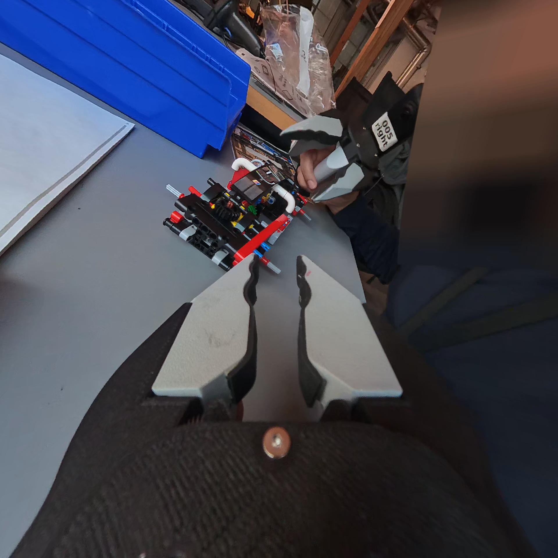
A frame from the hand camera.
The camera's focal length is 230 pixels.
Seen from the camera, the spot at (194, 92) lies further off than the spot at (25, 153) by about 8.6 cm.
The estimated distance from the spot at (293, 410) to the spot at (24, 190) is 24.0 cm.
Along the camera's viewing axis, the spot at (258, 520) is 4.0 cm out.
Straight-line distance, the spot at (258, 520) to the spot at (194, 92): 34.8 cm.
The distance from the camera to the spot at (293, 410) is 17.1 cm.
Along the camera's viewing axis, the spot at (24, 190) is 15.8 cm out.
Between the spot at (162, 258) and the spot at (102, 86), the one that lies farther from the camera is the spot at (102, 86).
